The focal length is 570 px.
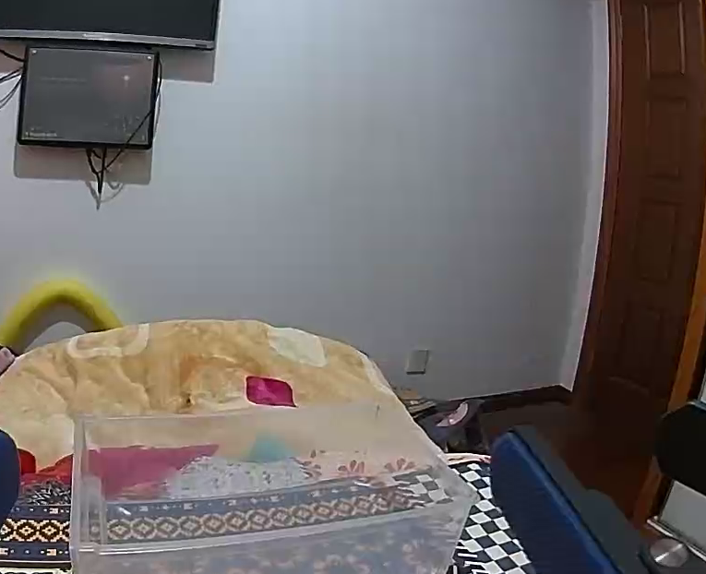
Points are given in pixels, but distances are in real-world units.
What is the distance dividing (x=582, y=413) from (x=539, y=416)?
0.245m

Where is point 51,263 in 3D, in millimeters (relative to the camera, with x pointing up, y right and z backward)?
(67, -891, -1515)

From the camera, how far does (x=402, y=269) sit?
80.67 inches

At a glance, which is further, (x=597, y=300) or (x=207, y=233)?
(x=597, y=300)

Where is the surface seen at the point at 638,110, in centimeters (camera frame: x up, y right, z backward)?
(72.8, 125.2, -213.6)

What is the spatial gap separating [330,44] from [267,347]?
1173mm

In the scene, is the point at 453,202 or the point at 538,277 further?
the point at 538,277

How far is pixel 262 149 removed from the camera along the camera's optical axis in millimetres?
1734

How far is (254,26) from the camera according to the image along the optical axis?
5.368ft

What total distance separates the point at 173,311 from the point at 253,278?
27.7cm

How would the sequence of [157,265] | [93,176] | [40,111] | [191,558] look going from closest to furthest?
[191,558], [40,111], [93,176], [157,265]

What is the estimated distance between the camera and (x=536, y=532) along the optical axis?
96 mm

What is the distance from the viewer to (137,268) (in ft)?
5.377

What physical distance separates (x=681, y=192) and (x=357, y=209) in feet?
4.265

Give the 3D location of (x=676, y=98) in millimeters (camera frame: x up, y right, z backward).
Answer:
(727, 1339, -1933)

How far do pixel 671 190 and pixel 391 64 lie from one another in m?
1.217

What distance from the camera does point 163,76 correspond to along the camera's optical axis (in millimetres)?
1551

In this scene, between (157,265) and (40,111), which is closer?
(40,111)

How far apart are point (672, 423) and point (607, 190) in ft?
8.196

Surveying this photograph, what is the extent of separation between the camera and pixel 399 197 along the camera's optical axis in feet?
6.504

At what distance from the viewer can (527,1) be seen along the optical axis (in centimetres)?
209.3

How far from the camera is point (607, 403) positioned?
2.298 metres

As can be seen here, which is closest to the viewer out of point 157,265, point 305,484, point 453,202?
point 305,484
